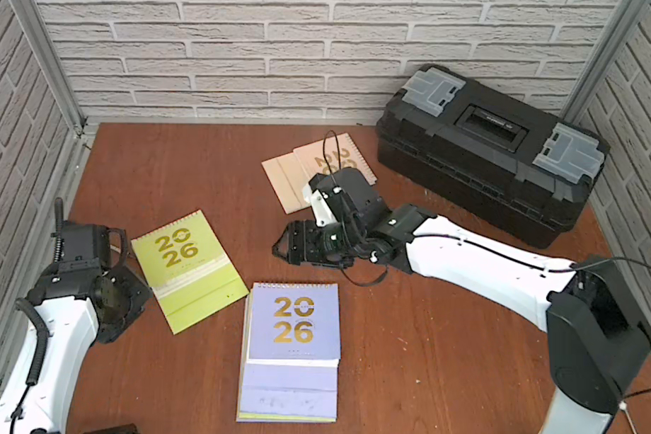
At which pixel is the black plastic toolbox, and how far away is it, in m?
(523, 170), 0.928 m
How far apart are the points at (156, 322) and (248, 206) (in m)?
0.296
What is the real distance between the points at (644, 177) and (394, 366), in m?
0.616
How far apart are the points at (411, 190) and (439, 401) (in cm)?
43.2
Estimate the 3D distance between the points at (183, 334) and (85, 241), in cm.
31.1
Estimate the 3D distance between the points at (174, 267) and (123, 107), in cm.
48.5
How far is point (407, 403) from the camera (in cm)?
83.5
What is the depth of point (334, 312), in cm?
87.9
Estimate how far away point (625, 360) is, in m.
0.487
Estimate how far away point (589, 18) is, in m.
1.072
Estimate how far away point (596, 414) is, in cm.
49.8
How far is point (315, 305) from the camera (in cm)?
88.4
